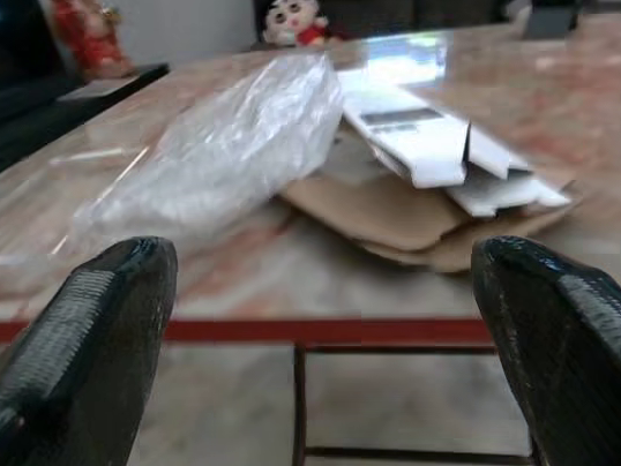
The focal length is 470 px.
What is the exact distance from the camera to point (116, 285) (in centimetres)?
7.0

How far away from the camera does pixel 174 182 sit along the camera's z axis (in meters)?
0.29

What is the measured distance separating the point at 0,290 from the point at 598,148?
41.3 centimetres

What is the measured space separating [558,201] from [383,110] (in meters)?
0.12

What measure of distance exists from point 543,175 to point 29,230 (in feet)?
1.17

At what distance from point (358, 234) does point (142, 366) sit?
17.8 cm

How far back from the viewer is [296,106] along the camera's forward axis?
0.981 ft

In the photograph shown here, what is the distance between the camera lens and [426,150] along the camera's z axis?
25.2 cm

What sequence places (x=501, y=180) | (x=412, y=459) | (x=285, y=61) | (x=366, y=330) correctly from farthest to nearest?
(x=412, y=459)
(x=285, y=61)
(x=501, y=180)
(x=366, y=330)

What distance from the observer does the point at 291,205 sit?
32.0cm

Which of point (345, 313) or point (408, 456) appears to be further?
point (408, 456)

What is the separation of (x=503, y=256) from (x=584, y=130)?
358mm

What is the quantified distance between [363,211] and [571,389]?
202mm

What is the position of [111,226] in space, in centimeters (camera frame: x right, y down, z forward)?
(-12.0, -0.4, 27.9)

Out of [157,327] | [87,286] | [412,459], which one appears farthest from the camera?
[412,459]

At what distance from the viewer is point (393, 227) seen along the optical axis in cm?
25.4

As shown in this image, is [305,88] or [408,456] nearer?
[305,88]

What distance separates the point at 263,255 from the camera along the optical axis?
274mm

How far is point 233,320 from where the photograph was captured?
23.1 cm

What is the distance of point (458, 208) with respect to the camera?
10.37 inches

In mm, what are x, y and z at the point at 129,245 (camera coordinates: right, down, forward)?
(-34, 2, 87)

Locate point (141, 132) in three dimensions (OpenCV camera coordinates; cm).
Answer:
(-20.0, -12.0, 54.5)

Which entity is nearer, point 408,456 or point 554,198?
point 554,198
